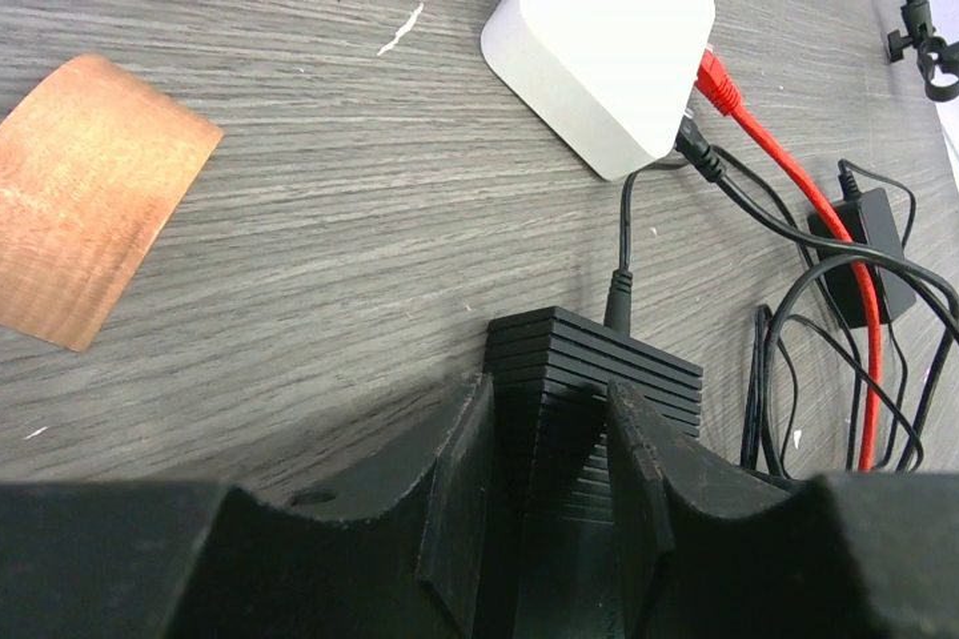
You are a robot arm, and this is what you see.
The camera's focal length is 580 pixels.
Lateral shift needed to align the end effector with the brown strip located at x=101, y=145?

Maybe 7.4 centimetres to the left.

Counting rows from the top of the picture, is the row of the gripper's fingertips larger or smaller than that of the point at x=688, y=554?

The row number is smaller for the gripper's fingertips.

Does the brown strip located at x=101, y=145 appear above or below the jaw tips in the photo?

In the photo, the brown strip located at x=101, y=145 is above the jaw tips.

